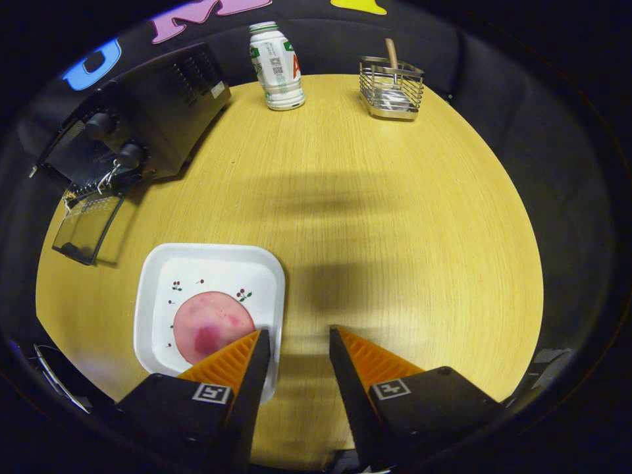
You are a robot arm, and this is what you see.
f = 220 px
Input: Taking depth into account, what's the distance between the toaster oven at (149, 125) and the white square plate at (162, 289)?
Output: 21.1 centimeters.
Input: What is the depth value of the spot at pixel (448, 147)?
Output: 24.4 centimeters.
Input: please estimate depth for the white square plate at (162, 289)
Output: 17.7 centimeters.
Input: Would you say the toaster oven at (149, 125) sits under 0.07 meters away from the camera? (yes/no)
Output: No.
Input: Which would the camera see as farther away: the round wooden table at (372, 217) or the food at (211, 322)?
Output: The round wooden table.
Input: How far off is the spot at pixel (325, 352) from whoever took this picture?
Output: 15.1 centimeters.
